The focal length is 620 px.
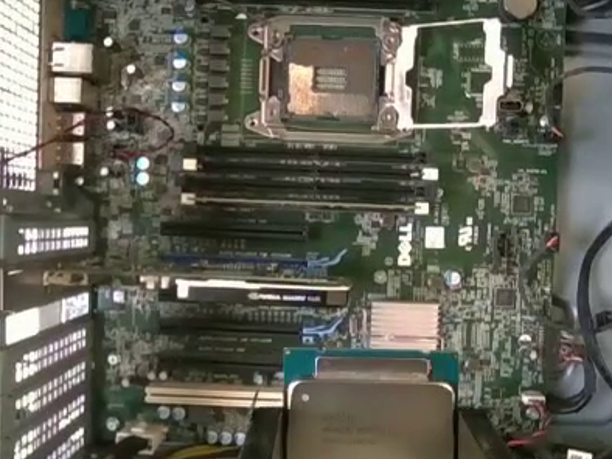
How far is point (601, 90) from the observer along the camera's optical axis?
39.0 centimetres

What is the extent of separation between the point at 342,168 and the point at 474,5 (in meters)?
0.130

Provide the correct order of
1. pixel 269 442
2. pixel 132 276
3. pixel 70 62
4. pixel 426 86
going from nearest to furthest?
pixel 269 442, pixel 132 276, pixel 70 62, pixel 426 86

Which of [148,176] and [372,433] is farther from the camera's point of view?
[148,176]

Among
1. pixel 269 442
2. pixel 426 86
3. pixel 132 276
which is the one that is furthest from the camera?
pixel 426 86

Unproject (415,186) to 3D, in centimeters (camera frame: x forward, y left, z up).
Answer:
(37.5, -6.7, 2.6)

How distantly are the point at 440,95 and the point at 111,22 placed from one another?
20.8cm

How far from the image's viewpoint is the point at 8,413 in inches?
11.34

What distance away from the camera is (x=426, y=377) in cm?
15.9

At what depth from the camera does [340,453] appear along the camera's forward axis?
0.156 meters

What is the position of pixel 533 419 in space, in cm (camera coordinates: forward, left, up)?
(37.6, -14.2, -11.9)

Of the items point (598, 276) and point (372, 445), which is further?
point (598, 276)

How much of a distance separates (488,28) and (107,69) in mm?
226

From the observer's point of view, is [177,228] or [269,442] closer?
[269,442]

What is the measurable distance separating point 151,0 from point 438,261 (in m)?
0.240

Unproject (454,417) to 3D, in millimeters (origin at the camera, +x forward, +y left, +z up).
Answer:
(156, -38, -49)

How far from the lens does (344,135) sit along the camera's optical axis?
14.92 inches

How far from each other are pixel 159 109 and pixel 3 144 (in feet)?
0.320

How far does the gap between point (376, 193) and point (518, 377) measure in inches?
5.77

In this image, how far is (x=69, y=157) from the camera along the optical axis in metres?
0.369

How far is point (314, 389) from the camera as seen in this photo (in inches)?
6.15

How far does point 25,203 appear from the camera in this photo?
0.330m

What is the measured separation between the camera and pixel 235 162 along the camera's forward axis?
0.378 m
